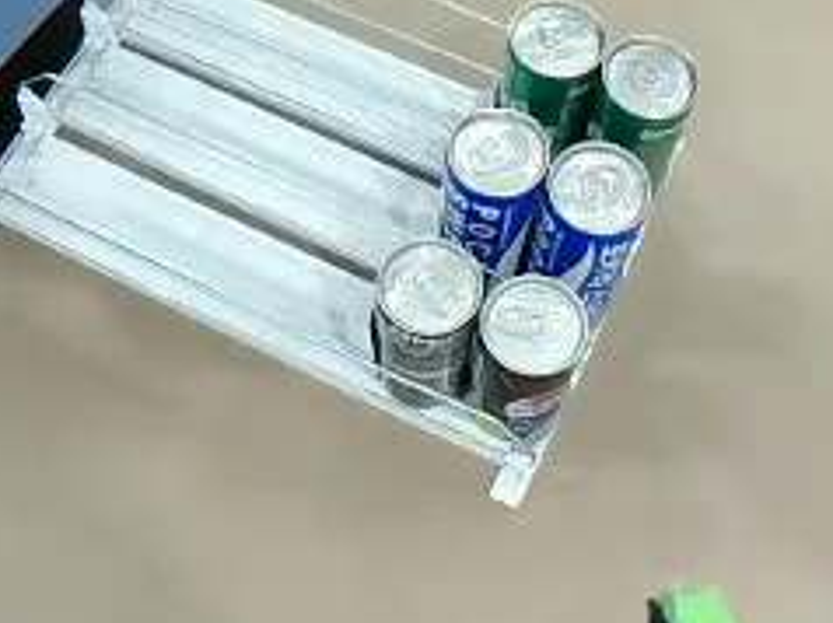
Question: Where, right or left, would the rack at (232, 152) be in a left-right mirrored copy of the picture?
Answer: right

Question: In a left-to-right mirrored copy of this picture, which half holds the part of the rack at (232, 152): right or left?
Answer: right

